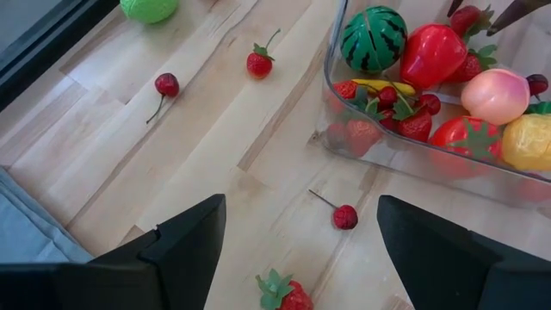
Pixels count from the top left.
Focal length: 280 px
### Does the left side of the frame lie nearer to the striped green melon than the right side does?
no

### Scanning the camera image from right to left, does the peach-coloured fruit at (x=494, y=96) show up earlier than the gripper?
yes

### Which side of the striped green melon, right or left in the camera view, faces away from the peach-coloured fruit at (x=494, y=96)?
left

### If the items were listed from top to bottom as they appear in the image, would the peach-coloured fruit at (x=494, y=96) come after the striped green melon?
yes

